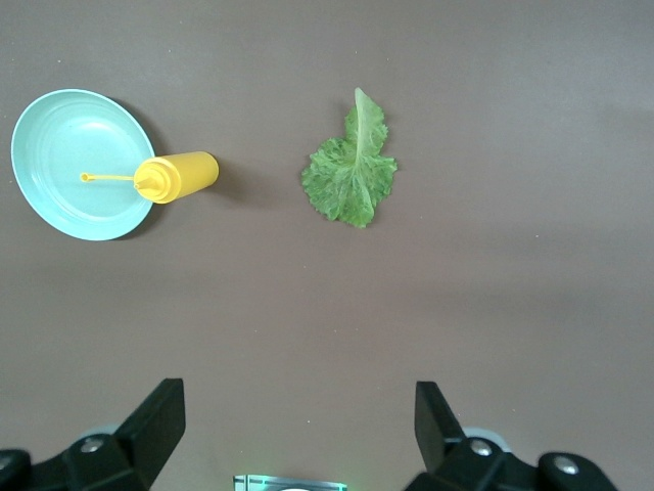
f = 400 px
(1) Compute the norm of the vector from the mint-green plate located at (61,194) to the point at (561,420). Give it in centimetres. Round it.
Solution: 83 centimetres.
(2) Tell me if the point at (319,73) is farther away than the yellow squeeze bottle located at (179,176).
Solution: Yes.
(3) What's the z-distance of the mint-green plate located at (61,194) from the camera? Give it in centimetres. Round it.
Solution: 55 centimetres.
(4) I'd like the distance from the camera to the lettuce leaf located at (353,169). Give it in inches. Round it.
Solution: 20 inches.
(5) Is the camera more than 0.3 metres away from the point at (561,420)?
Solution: Yes.
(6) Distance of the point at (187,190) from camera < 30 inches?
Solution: Yes.
